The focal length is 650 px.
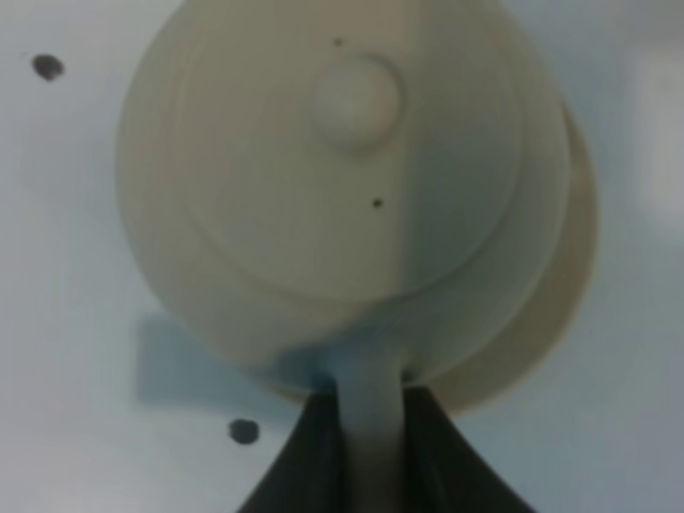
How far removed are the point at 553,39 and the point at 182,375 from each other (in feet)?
0.479

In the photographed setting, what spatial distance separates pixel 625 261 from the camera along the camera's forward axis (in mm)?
196

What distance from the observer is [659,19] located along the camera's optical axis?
0.202m

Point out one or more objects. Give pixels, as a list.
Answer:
- teapot (331,171)

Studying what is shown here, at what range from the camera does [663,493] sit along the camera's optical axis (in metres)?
0.193

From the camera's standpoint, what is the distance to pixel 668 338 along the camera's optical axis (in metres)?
0.196

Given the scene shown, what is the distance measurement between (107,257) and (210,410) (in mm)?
51

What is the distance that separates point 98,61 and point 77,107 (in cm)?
1.4

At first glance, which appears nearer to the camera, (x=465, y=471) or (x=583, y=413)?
(x=465, y=471)

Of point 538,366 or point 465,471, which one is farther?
point 538,366

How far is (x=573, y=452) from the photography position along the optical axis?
19.0 centimetres

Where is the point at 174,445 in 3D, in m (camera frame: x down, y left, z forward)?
(0.051, 0.046, 0.178)

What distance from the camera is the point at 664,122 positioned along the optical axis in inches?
7.86

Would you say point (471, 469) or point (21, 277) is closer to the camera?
point (471, 469)

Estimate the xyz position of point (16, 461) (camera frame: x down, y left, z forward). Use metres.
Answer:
(0.054, 0.086, 0.173)

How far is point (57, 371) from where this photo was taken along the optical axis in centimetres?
17.6

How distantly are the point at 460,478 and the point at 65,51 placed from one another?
157 millimetres

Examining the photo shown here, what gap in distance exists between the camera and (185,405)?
0.179m
